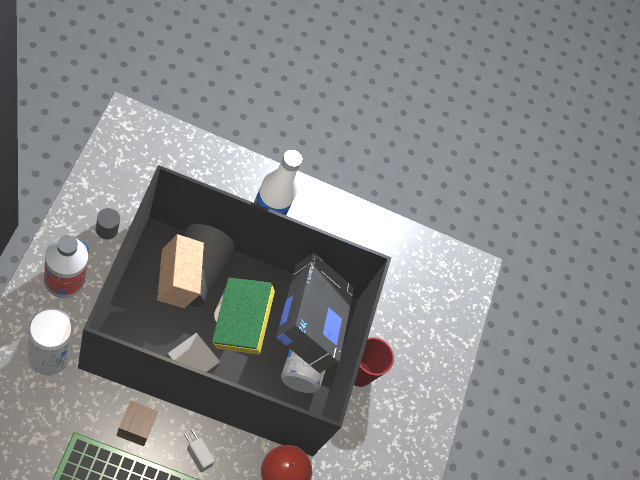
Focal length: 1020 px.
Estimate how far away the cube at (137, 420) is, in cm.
153.0
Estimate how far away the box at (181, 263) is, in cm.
159.0
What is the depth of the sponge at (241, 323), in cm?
161.5
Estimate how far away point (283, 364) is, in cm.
170.0
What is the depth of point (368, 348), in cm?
169.4
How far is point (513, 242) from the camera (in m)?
2.823
